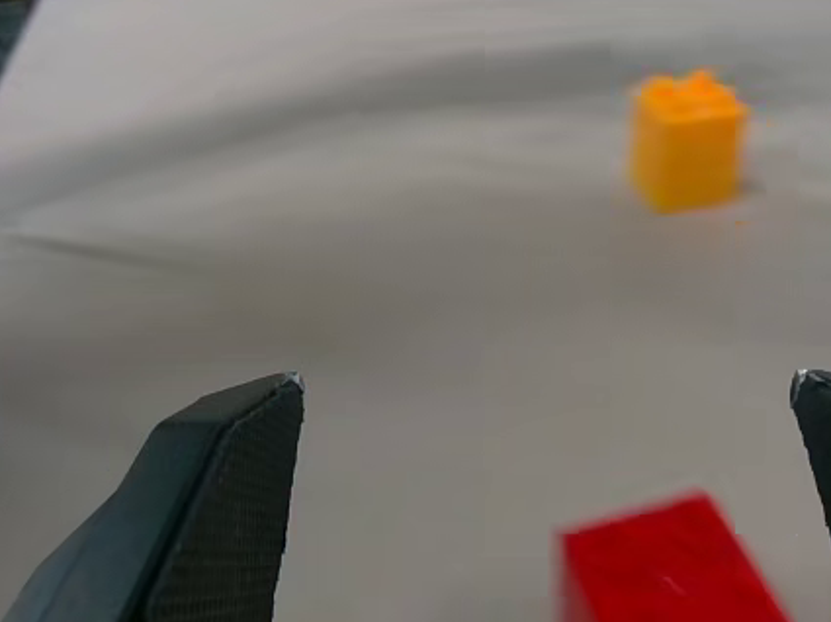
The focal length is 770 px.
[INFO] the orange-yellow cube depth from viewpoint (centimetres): 27
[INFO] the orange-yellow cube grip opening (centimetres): 4
